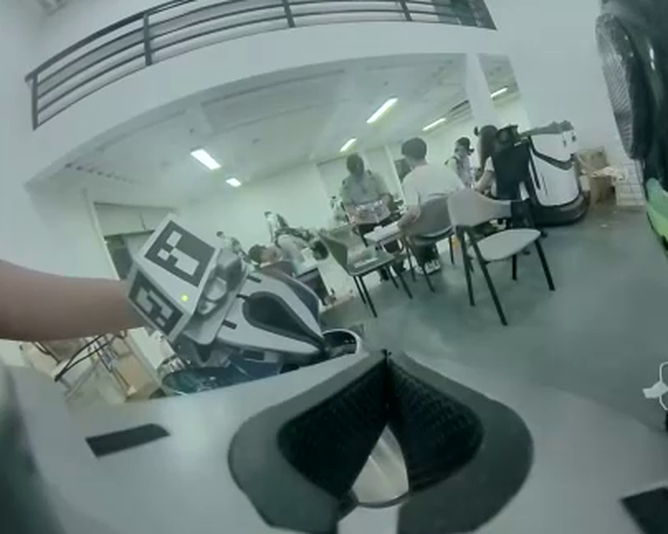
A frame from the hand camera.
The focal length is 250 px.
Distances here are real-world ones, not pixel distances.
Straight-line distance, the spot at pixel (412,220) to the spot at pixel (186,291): 1.89 metres.
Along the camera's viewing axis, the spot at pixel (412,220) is 1.89 metres out.
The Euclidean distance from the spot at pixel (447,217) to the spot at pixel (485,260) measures 0.65 metres.
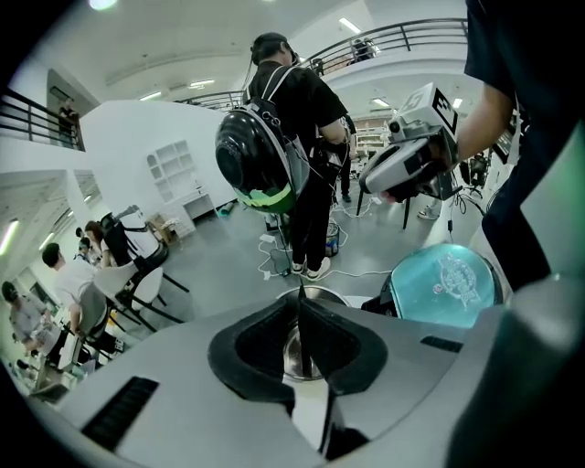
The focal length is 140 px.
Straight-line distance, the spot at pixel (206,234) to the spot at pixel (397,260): 3.02 metres.
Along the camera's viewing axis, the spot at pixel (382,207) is 1.98 metres out.
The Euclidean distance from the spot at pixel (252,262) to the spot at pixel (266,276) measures 0.30 metres.
